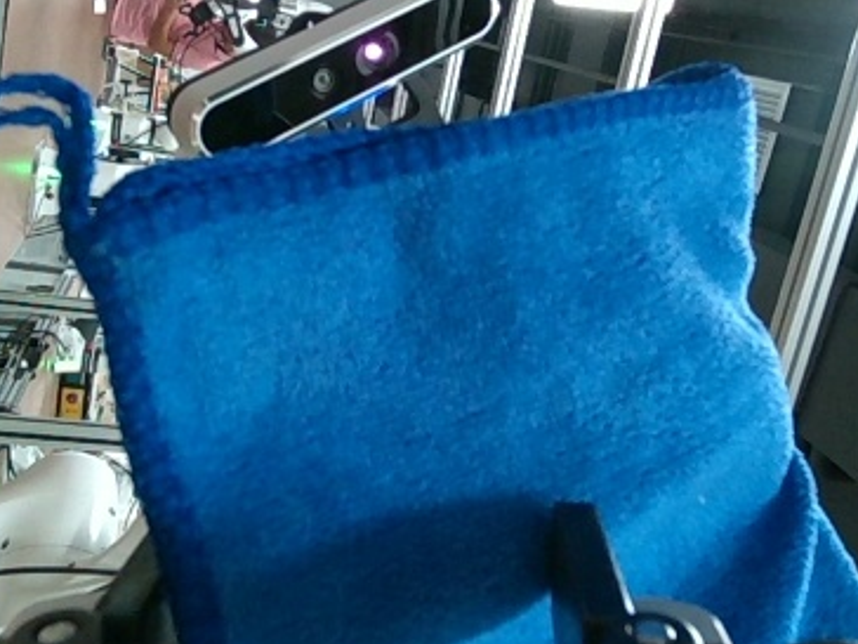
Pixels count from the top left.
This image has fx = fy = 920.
Tell me the sideways distance I'd have to cover to line up with the blue towel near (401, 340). Reply in plain English. Answer: From here, 0.5 centimeters to the right.
